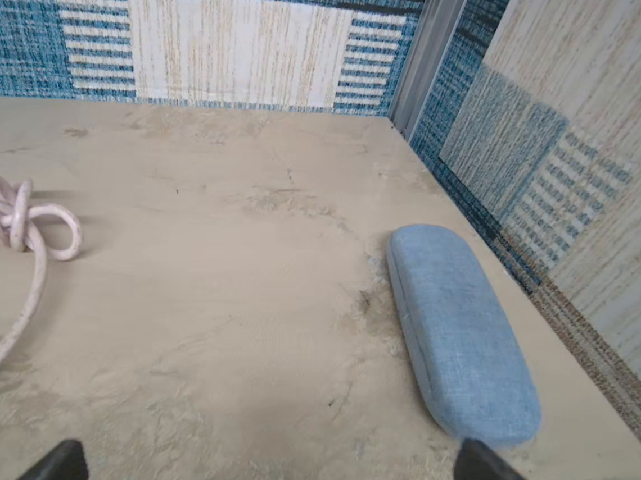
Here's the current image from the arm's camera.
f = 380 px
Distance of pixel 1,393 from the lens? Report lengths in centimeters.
17.5 cm
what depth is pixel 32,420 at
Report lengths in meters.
0.171 m
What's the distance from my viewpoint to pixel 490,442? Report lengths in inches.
8.2 in
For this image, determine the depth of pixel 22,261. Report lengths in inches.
9.1 in
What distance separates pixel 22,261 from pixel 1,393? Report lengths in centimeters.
9.1 cm
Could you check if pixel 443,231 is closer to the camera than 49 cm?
yes
